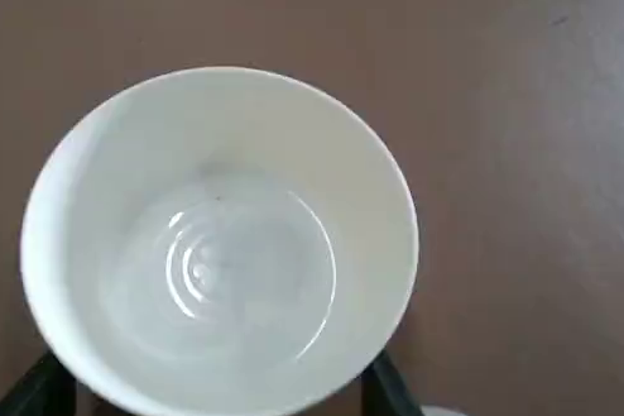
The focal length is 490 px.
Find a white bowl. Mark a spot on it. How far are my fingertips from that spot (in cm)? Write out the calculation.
Where the fingertips would meet: at (221, 357), depth ≈ 15.6 cm
White bowl: at (219, 248), depth ≈ 18.5 cm
Forward = object depth - fingertip depth = 18.5 - 15.6 = 2.9 cm
Right of the fingertips ≈ -0.2 cm
Down from the fingertips ≈ -3.2 cm
Total distance = √(forward² + right² + down²) = √(2.9² + (-0.2)² + (-3.2)²) = 4.3 cm
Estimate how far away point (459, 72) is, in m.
0.240
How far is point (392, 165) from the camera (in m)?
0.155
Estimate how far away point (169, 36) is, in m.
0.246
